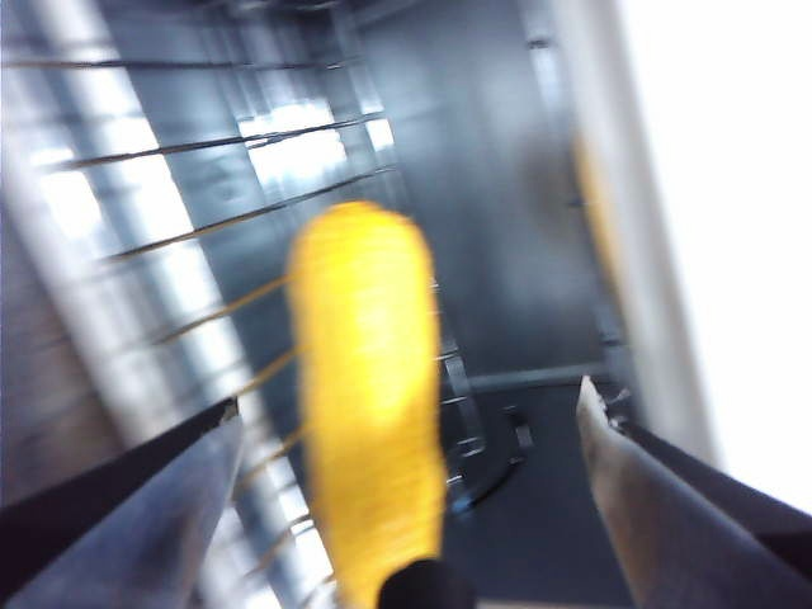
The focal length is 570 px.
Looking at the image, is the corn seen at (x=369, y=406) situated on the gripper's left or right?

Left.

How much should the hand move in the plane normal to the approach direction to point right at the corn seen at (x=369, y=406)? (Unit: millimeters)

Left: 15 millimeters; down: 28 millimeters.

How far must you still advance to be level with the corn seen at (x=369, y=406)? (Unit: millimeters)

48 millimeters.

